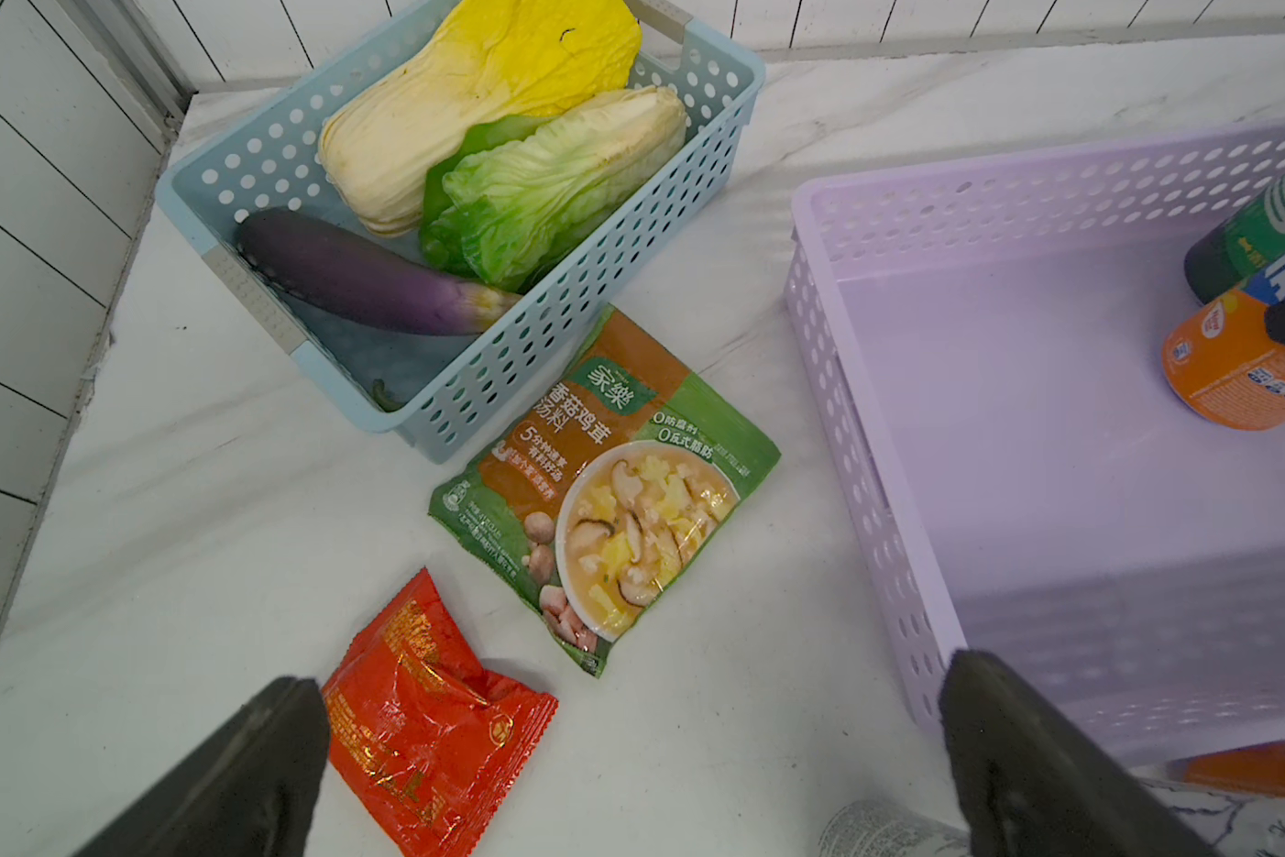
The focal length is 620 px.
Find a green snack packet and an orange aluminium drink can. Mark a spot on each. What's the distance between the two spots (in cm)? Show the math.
Green snack packet: at (595, 499), depth ≈ 32.3 cm
Orange aluminium drink can: at (1248, 380), depth ≈ 30.5 cm
Difference across the image ≈ 32.9 cm
Depth difference = 32.3 − 30.5 = 1.8 cm
Total distance = √(difference across the image² + depth difference²) = √(32.9² + 1.8²) = 32.9 cm
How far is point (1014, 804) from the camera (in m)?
0.076
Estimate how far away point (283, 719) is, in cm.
8.5
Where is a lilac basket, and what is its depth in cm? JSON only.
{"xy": [1205, 579], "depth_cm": 30.9}
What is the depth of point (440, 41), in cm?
37.6
